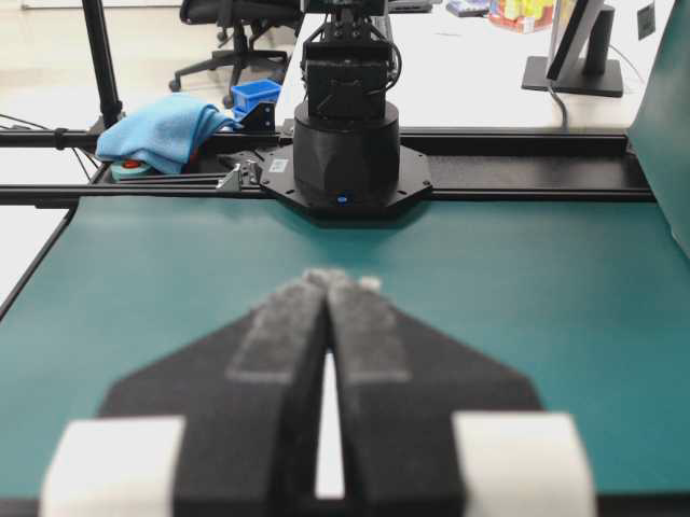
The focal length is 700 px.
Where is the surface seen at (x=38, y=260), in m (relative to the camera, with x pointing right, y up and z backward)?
(-0.305, 0.008, -0.706)

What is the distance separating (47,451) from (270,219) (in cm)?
37.6

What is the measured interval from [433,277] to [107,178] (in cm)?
44.2

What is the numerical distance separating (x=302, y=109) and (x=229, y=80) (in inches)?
110.81

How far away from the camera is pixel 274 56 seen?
3.350 meters

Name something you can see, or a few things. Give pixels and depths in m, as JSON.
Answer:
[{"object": "blue cloth", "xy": [163, 130], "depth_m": 0.858}]

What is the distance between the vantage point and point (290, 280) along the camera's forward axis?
2.250ft

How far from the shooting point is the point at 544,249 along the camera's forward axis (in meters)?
0.747

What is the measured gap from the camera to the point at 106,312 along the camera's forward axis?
634 mm

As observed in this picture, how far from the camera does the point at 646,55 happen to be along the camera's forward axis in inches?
51.27

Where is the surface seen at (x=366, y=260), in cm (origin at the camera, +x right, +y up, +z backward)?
(2.6, 0.9, -72.1)

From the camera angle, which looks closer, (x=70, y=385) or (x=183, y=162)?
(x=70, y=385)

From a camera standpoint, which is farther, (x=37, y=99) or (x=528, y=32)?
(x=37, y=99)

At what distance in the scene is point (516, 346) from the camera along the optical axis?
23.77 inches

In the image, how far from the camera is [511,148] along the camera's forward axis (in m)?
0.958

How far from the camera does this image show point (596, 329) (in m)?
0.628

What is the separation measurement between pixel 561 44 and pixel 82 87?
293.3cm
